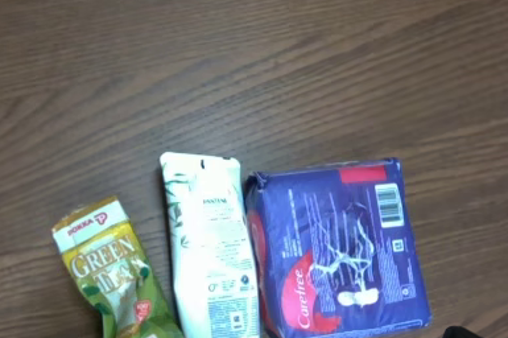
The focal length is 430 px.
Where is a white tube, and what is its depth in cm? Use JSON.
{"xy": [214, 281], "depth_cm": 31.7}
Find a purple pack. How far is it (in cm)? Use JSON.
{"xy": [343, 295], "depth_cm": 30.6}
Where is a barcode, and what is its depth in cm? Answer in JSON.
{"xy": [391, 209], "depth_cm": 31.9}
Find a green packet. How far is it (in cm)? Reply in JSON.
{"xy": [96, 242], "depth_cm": 30.3}
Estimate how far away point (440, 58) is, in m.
0.41
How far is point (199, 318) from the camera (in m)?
0.31
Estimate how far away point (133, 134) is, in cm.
36.3
